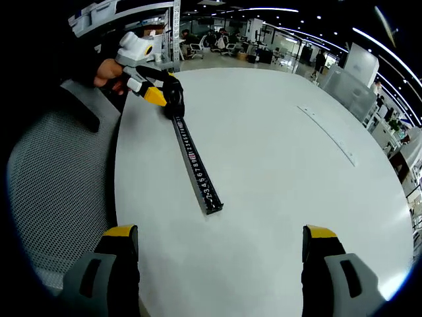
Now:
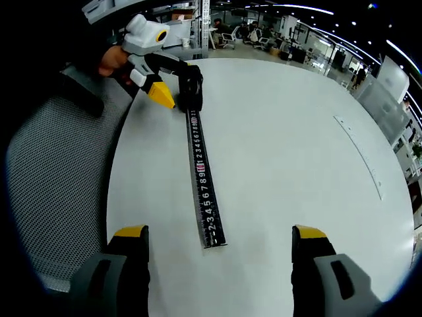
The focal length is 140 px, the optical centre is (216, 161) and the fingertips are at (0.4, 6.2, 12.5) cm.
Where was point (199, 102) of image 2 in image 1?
[182, 109]
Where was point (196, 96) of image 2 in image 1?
[179, 105]
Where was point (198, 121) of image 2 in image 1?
[183, 124]
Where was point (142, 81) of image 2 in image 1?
[138, 87]
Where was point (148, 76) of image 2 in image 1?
[143, 83]
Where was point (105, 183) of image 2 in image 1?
[109, 185]
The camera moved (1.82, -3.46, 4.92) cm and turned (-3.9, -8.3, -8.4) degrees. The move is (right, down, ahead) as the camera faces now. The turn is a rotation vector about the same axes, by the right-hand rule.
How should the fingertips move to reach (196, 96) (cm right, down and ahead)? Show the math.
Same point in image 1: (179, 105)
Lens distortion: too large to triangulate
Depth by eye: about 24.3 cm
Right of the camera: about -3.8 cm
Down from the camera: about -12.3 cm
Offset = (right, down, depth) - fingertips = (-3.8, -12.3, 24.3) - (0.4, 6.2, 12.5) = (-4.2, -18.5, 11.8) cm
Would closing now pinch that exact spot? no
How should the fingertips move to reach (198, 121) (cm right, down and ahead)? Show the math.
Same point in image 1: (183, 124)
Lens distortion: small
Corrected for the turn = (183, 124) rotated by (3.9, 8.3, 8.4) degrees = (210, 112)
Shift in x = 210 - 198 = 12 px
Pixels from centre = 210 - 216 = -6 px
Depth = (focal length * move right - pixels from centre * move ahead) / shift = (140 * 1.82 - (-6) * 4.92) / 12 = (254.8 - (-29.52)) / 12 = 284.32 / 12 = 23.7 cm
Right of the camera: about -3.2 cm
Down from the camera: about -7.0 cm
Offset = (right, down, depth) - fingertips = (-3.2, -7.0, 23.7) - (0.4, 6.2, 12.5) = (-3.6, -13.2, 11.2) cm
Would closing now pinch that exact spot? no
